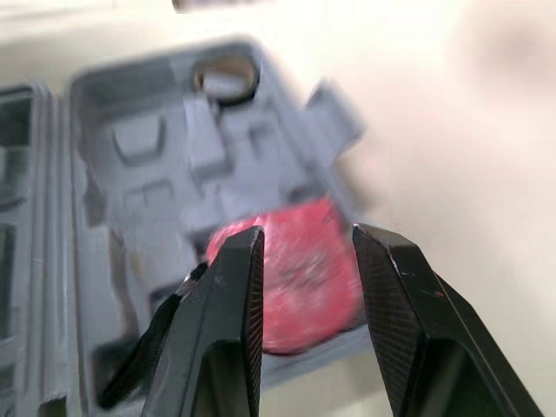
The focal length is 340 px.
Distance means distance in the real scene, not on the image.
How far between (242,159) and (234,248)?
112mm

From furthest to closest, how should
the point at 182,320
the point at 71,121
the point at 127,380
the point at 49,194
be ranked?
1. the point at 71,121
2. the point at 49,194
3. the point at 127,380
4. the point at 182,320

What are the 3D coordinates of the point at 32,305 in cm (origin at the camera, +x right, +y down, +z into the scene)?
(-9.4, 3.7, 12.8)

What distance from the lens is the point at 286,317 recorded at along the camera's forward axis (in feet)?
0.396

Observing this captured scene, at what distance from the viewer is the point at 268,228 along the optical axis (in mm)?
144

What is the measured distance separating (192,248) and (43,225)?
0.066 metres

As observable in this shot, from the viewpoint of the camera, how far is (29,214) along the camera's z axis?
15.3 cm

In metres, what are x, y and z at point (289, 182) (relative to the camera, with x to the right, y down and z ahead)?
(0.005, -0.012, 0.173)

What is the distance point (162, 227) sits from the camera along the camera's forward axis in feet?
0.528

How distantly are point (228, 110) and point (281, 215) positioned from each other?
87 mm

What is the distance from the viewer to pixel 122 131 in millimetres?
196

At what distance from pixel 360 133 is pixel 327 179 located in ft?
0.085

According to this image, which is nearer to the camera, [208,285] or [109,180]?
[208,285]

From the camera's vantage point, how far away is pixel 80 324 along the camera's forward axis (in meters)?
0.128

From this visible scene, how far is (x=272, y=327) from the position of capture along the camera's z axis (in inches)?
4.66

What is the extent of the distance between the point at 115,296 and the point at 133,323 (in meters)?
0.013

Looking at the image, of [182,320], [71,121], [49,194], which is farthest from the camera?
[71,121]

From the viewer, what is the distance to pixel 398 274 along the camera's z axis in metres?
0.068

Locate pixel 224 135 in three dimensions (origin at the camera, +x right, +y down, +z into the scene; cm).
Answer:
(-3.1, -4.1, 19.3)

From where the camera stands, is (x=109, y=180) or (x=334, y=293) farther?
(x=109, y=180)

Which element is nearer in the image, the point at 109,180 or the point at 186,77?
the point at 109,180

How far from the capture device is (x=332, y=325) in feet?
0.389

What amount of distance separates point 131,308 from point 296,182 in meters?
0.094
